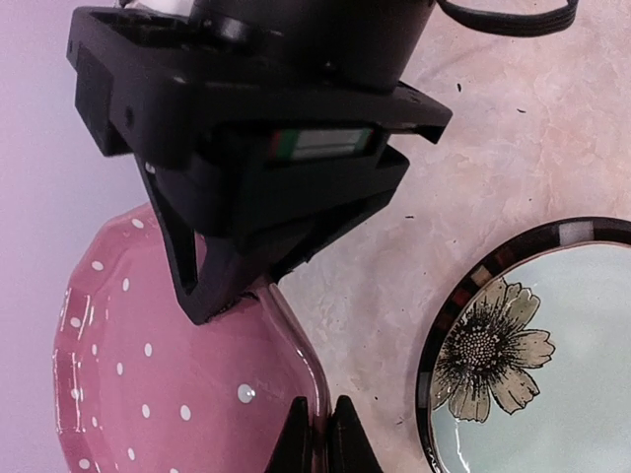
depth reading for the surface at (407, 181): 0.308 metres
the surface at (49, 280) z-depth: 0.406 metres
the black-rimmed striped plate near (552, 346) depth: 0.176 metres
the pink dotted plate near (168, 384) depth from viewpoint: 0.143 metres
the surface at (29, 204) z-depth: 0.370 metres
